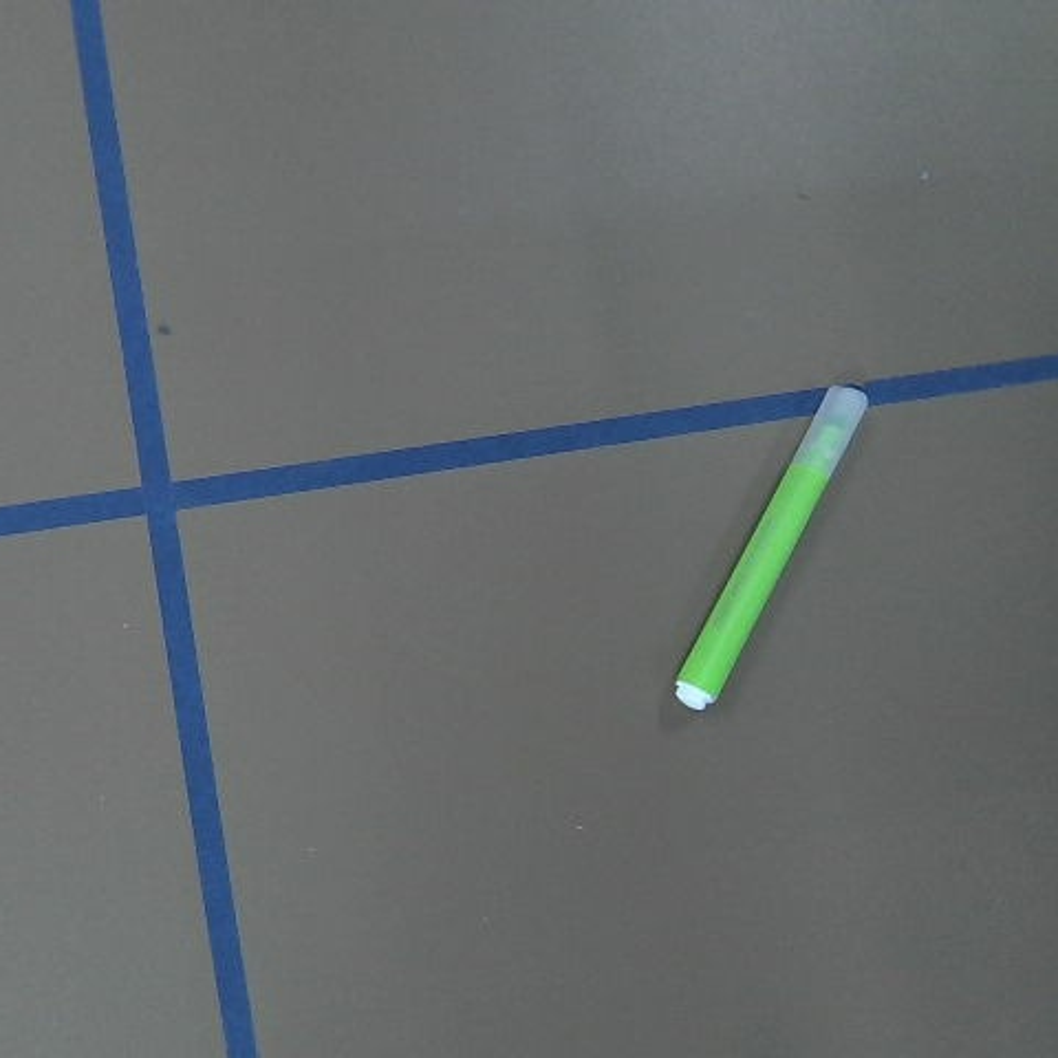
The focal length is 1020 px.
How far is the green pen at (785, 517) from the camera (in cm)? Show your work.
True span ~ 13.7 cm
Opposite edges: (688, 704), (854, 388)
Span in pixels = sqrt((854 - 688)**2 + (704 - 388)**2) = 357 px
Depth = focal length * true span / span in pixels = 1020 * 13.7 / 357 = 39.1 cm
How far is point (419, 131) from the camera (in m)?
0.38
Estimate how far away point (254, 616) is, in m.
0.37
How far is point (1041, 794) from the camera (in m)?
0.40
